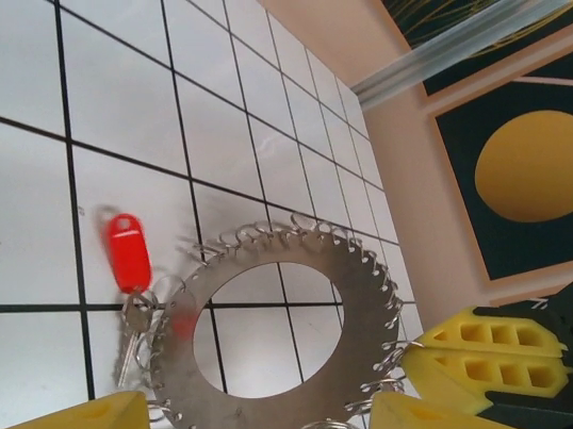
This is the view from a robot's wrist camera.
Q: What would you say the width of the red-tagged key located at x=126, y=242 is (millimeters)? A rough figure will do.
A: 20
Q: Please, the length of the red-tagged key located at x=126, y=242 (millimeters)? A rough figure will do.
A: 47
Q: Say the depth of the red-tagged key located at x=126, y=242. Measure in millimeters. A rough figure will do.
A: 244
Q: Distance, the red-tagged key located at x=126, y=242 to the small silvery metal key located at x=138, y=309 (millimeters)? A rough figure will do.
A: 40
